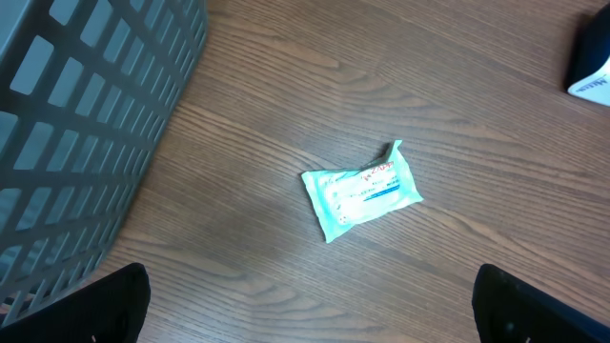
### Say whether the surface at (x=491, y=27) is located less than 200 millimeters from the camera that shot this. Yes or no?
No.

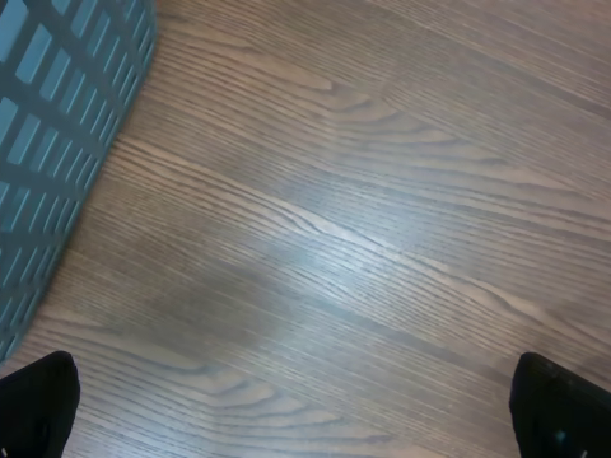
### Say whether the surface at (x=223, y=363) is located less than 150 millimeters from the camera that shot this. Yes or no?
No.

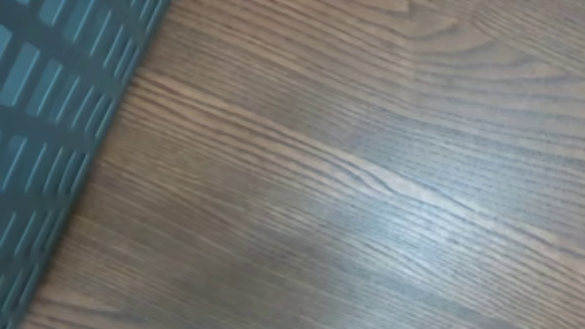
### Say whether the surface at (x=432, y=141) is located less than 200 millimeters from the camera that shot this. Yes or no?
No.

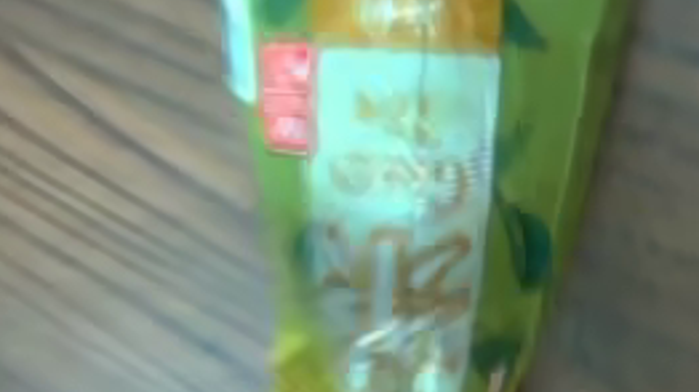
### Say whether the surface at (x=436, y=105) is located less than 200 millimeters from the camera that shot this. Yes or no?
Yes.

